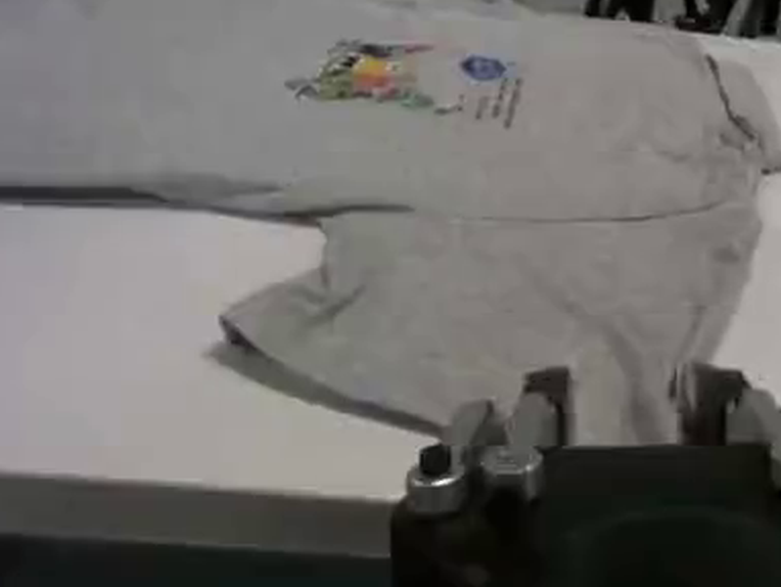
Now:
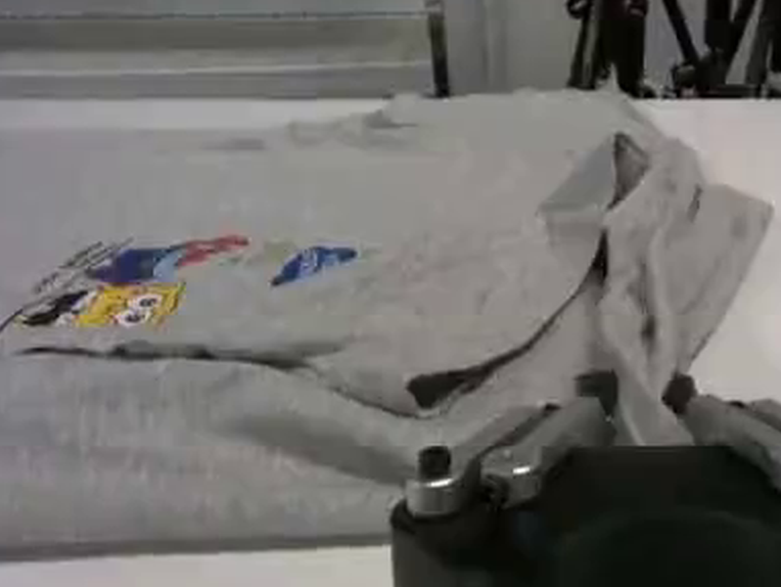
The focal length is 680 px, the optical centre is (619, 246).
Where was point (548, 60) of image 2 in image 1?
[559, 1]
